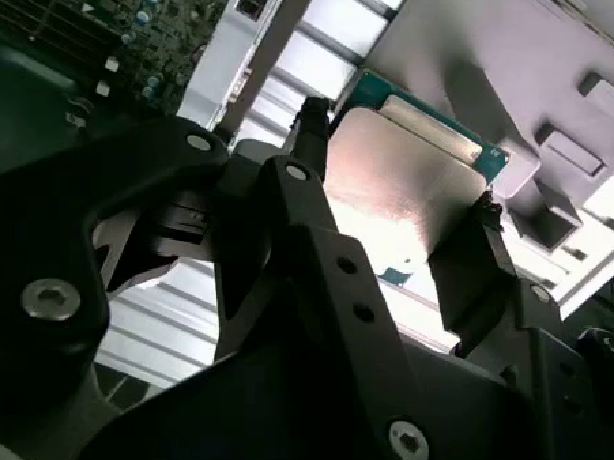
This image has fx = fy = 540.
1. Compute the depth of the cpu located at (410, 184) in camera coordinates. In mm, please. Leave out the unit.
139
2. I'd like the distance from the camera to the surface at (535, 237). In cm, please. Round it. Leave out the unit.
42
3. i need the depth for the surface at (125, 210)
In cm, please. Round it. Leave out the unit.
9
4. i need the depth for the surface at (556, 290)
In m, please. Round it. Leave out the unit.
0.49
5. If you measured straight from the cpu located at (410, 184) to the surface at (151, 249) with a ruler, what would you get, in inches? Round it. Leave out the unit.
3
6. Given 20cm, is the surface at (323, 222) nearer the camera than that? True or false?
true
